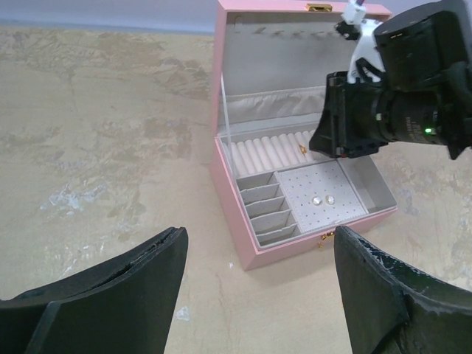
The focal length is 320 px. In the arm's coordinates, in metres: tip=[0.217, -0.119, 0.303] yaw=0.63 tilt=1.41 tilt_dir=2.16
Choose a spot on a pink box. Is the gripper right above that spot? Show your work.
Pink box: at (293, 193)
Where the gripper would land: (205, 325)
Offset right in the picture ≈ 0.093 m
Offset up in the picture ≈ 0.158 m
Picture right, in the arm's axes = (cos(yaw), sin(yaw)) = (cos(0.63), sin(0.63)) = (0.808, 0.589)
Picture up, in the arm's axes = (-sin(yaw), cos(yaw)) = (-0.589, 0.808)
Move = offset right × picture right + offset up × picture up = 0.093 × (0.808, 0.589) + 0.158 × (-0.589, 0.808) = (-0.018, 0.182) m
New position = tip + move = (0.217, -0.119) + (-0.018, 0.182) = (0.199, 0.063) m
Length of the move = √((-0.018)² + 0.182²) = 0.183 m
Lined up (within 0.02 m)? 0.183 ≥ 0.02, so no
